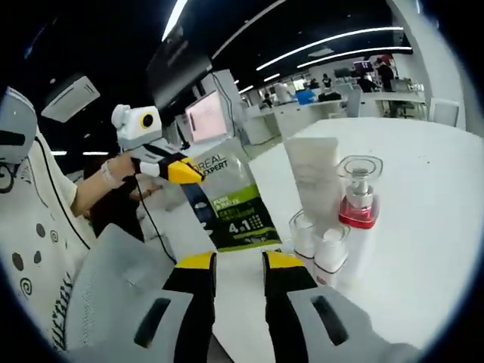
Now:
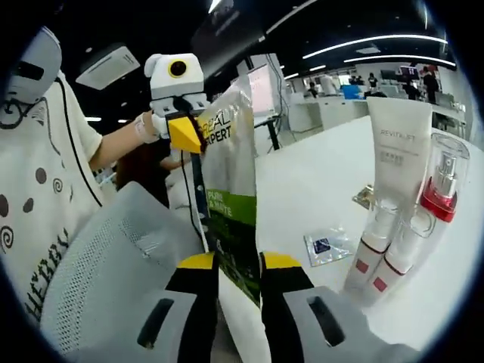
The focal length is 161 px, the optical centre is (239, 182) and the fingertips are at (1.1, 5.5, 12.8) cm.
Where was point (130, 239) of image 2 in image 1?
[117, 274]
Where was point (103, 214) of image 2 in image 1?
[94, 255]
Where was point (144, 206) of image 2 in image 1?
[124, 243]
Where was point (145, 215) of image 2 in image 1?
[126, 251]
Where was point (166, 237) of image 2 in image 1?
[146, 268]
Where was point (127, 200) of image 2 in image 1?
[109, 240]
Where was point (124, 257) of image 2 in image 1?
[116, 289]
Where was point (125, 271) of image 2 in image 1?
[120, 300]
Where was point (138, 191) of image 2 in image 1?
[116, 231]
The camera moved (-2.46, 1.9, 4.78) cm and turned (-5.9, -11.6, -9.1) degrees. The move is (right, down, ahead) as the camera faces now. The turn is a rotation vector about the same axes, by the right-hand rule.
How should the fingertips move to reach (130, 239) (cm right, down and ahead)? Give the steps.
Match in image 1: (117, 274)
Lens distortion: too large to triangulate
Depth ≈ 17.9 cm
Right of the camera ≈ -15.6 cm
Down from the camera ≈ 8.2 cm
Offset = (right, down, depth) - fingertips = (-15.6, 8.2, 17.9) - (1.1, 5.5, 12.8) = (-16.7, 2.7, 5.1) cm
If I closed now, would that point be between the fingertips? no
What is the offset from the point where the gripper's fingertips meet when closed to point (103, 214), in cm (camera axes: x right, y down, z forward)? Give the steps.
Match in image 1: (94, 255)
Lens distortion: too large to triangulate
Depth ≈ 15.8 cm
Right of the camera ≈ -18.7 cm
Down from the camera ≈ 4.5 cm
Offset = (right, down, depth) - fingertips = (-18.7, 4.5, 15.8) - (1.1, 5.5, 12.8) = (-19.8, -1.0, 3.0) cm
If I closed now, would that point be between the fingertips? no
